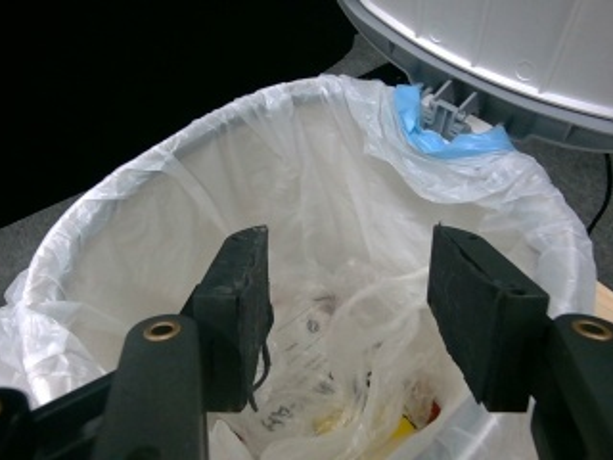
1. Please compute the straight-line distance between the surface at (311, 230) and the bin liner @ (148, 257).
About 12.1cm
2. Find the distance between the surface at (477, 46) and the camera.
About 17.8cm
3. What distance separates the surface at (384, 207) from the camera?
About 25.4cm
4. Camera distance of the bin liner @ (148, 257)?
About 23.2cm
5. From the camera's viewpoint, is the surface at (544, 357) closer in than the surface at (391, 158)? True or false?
True
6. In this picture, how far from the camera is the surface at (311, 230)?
About 31.0cm
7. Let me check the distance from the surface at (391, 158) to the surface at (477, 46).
About 6.0cm
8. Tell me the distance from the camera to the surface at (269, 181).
About 26.6cm
